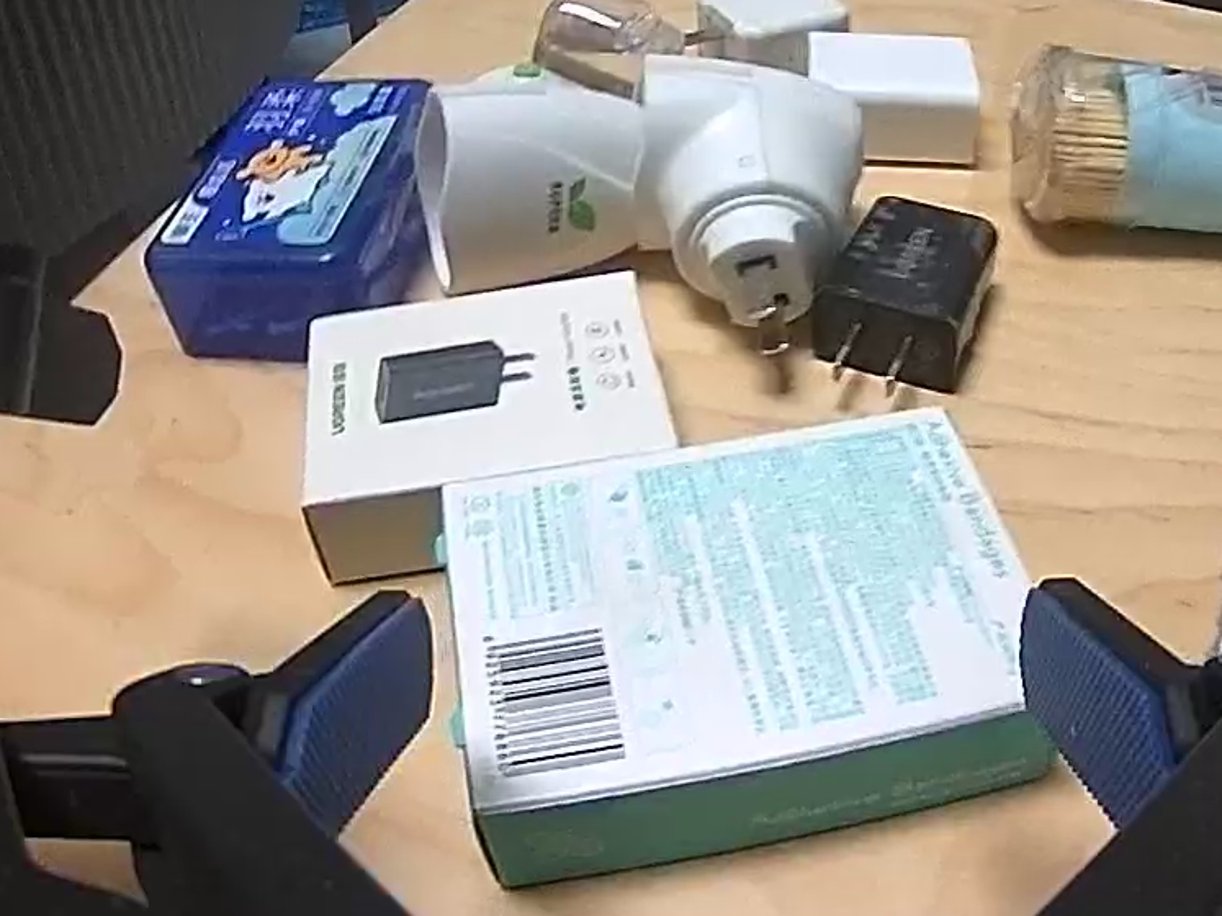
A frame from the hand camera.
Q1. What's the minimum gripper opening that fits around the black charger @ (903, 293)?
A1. 3.6 cm, roughly.

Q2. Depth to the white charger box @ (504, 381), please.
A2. It's about 25.1 cm away.

